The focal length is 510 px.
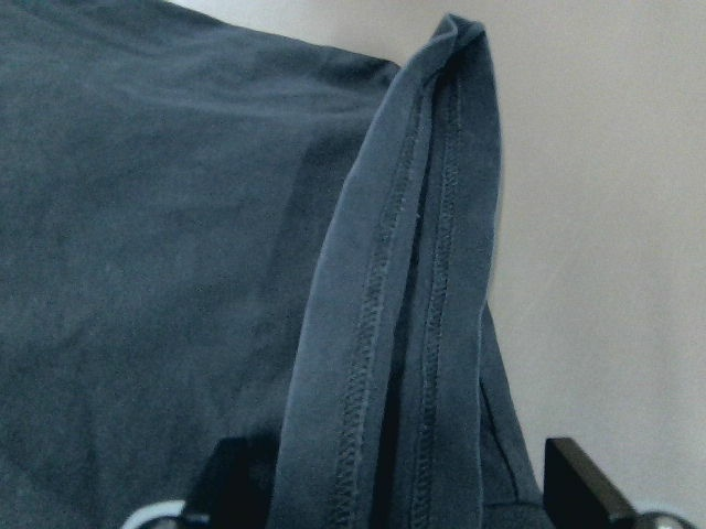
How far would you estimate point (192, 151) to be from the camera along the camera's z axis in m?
0.209

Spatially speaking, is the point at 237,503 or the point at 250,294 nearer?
the point at 237,503

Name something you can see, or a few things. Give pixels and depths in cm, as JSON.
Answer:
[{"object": "doubled hem", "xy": [407, 252], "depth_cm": 19.3}]

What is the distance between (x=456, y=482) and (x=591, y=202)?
14.9cm

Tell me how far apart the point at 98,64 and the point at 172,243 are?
96 mm

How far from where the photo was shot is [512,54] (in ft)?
0.921

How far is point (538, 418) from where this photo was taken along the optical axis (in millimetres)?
182

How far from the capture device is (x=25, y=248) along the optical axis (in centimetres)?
18.7

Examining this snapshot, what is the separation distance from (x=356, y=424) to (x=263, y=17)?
8.26 inches

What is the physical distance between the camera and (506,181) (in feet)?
0.774

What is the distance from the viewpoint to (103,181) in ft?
0.659

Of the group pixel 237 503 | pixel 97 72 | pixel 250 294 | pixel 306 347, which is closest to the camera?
pixel 237 503

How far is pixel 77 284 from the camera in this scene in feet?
0.599

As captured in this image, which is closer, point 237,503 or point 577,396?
point 237,503

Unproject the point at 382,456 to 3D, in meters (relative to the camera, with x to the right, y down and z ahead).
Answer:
(0.009, 0.062, 0.163)

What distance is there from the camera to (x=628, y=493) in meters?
0.175

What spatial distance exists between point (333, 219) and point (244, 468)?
9.2 centimetres

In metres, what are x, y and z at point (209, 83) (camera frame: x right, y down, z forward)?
(-0.064, -0.080, 0.226)
